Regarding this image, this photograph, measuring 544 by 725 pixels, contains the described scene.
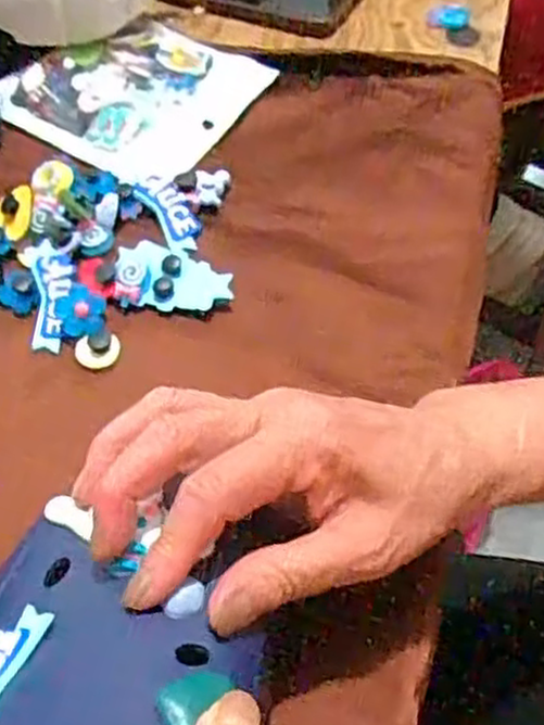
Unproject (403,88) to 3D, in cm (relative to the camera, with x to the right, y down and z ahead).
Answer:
(7.4, -15.4, 51.0)

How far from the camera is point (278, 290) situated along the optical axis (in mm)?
418

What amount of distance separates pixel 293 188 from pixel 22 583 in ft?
0.893

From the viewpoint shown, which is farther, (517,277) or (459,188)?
(517,277)

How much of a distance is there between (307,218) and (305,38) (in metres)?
0.156

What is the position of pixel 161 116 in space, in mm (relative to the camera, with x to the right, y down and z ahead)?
(-63, -136, 488)

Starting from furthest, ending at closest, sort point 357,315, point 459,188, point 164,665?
point 459,188
point 357,315
point 164,665

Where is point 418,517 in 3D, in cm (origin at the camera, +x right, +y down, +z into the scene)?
(4.8, 5.2, 27.8)

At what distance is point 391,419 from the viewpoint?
288mm

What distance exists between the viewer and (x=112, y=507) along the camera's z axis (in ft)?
0.856

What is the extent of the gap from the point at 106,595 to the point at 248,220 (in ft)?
0.793

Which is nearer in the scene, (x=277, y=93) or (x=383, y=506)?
(x=383, y=506)

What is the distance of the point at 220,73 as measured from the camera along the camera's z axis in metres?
0.513

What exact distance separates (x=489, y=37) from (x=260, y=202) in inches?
7.45

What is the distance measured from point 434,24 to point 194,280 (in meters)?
0.249

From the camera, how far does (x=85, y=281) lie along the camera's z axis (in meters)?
0.417

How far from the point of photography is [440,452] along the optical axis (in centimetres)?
28.8

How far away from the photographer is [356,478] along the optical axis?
270 millimetres

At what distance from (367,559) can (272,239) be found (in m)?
0.219

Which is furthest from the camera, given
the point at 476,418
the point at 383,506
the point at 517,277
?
the point at 517,277

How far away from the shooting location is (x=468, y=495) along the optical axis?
0.962 feet

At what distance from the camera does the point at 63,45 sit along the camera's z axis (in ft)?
1.679
